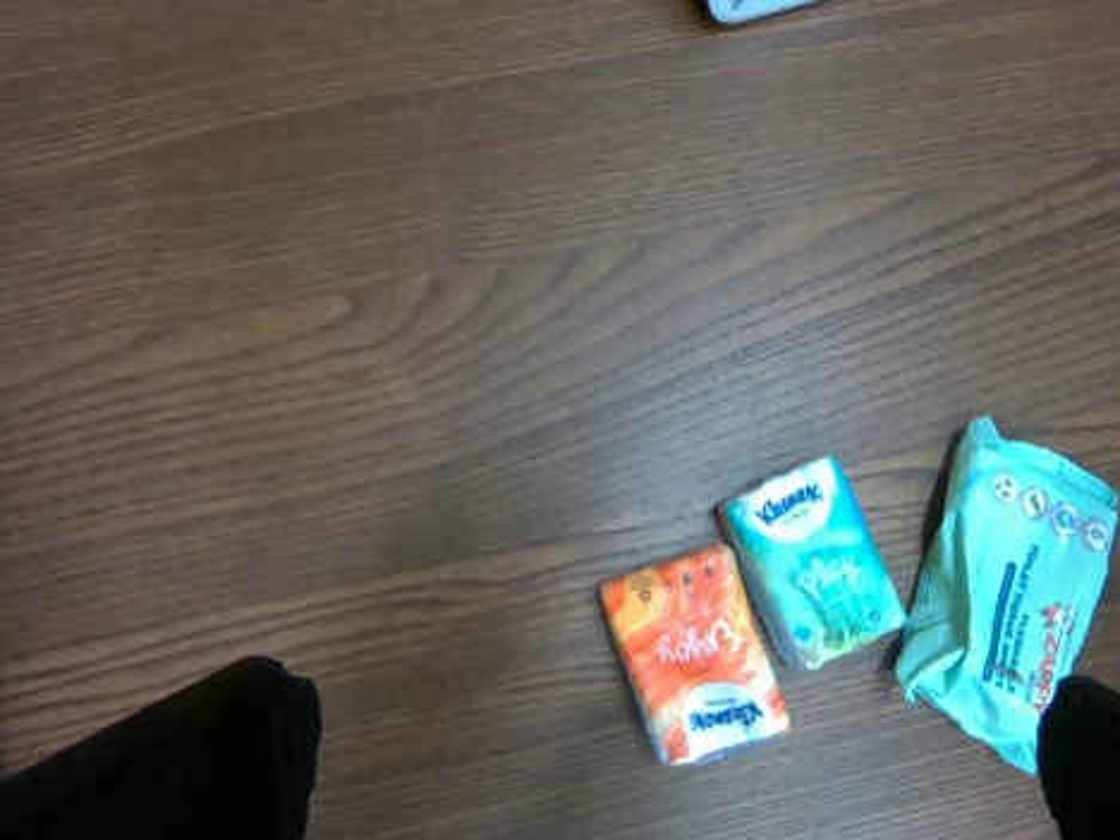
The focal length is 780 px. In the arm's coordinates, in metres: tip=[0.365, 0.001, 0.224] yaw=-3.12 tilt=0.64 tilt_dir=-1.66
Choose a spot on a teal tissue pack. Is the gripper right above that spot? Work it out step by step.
Teal tissue pack: pixel (795, 525)
Spot straight below the gripper: (626, 615)
Error right in the picture ≈ 0.065 m
Error up in the picture ≈ 0.035 m
Picture right, in the arm's axes = (cos(yaw), sin(yaw)) = (cos(-3.12), sin(-3.12)) = (-1.000, -0.022)
Picture up, in the arm's axes = (-sin(yaw), cos(yaw)) = (0.022, -1.000)
Move = error right × picture right + error up × picture up = 0.065 × (-1.000, -0.022) + 0.035 × (0.022, -1.000) = (-0.064, -0.036) m
Target = tip + move = (0.365, 0.001) + (-0.064, -0.036) = (0.301, -0.035) m
Length of the move = √((-0.064)² + (-0.036)²) = 0.073 m
Lined up (within 0.02 m)? 0.073 ≥ 0.02, so no
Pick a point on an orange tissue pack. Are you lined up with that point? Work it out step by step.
Orange tissue pack: pixel (678, 609)
Spot straight below the gripper: (626, 615)
Error right in the picture ≈ 0.020 m
Error up in the picture ≈ 0.003 m
Picture right, in the arm's axes = (cos(yaw), sin(yaw)) = (cos(-3.12), sin(-3.12)) = (-1.000, -0.022)
Picture up, in the arm's axes = (-sin(yaw), cos(yaw)) = (0.022, -1.000)
Move = error right × picture right + error up × picture up = 0.020 × (-1.000, -0.022) + 0.003 × (0.022, -1.000) = (-0.020, -0.003) m
Target = tip + move = (0.365, 0.001) + (-0.020, -0.003) = (0.345, -0.002) m
Length of the move = √((-0.020)² + (-0.003)²) = 0.02022 m
Lined up (within 0.02 m)? 0.02022 ≥ 0.02, so no
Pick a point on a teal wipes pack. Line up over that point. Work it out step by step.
Teal wipes pack: pixel (1013, 573)
Spot straight below the gripper: (626, 615)
Error right in the picture ≈ 0.156 m
Error up in the picture ≈ 0.018 m
Picture right, in the arm's axes = (cos(yaw), sin(yaw)) = (cos(-3.12), sin(-3.12)) = (-1.000, -0.022)
Picture up, in the arm's axes = (-sin(yaw), cos(yaw)) = (0.022, -1.000)
Move = error right × picture right + error up × picture up = 0.156 × (-1.000, -0.022) + 0.018 × (0.022, -1.000) = (-0.156, -0.021) m
Target = tip + move = (0.365, 0.001) + (-0.156, -0.021) = (0.209, -0.020) m
Length of the move = √((-0.156)² + (-0.021)²) = 0.157 m
Already lined up (within 0.02 m)? 0.157 ≥ 0.02, so no
